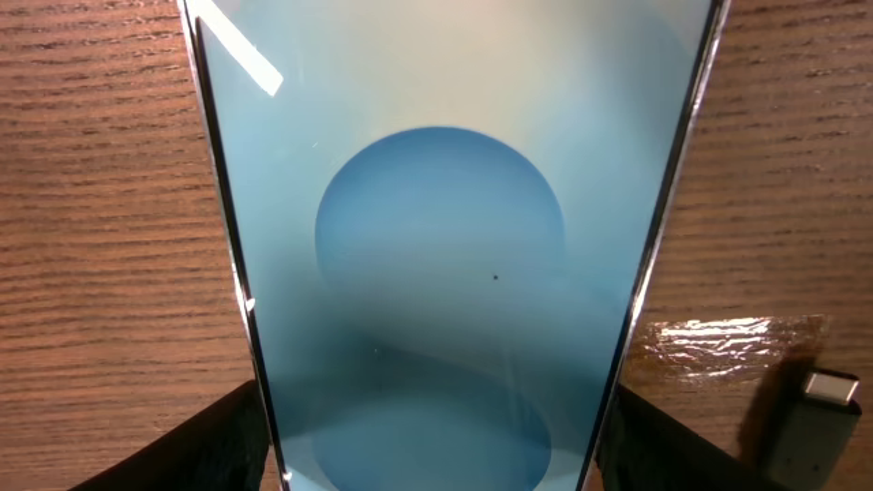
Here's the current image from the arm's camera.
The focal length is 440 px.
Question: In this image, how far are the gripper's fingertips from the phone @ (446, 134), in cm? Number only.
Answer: 5.9

